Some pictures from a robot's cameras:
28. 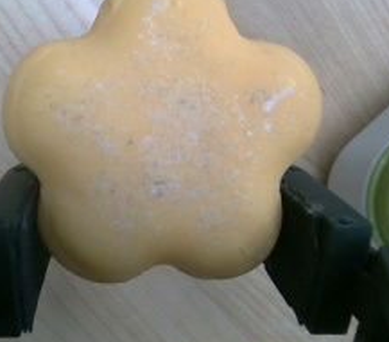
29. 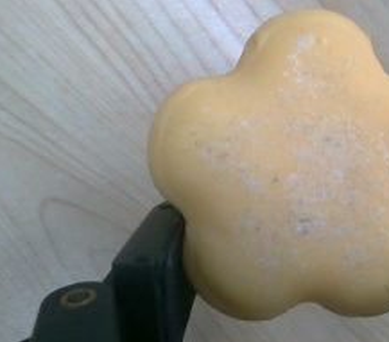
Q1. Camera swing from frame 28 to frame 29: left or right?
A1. left

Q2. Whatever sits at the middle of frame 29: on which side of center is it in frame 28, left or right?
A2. left

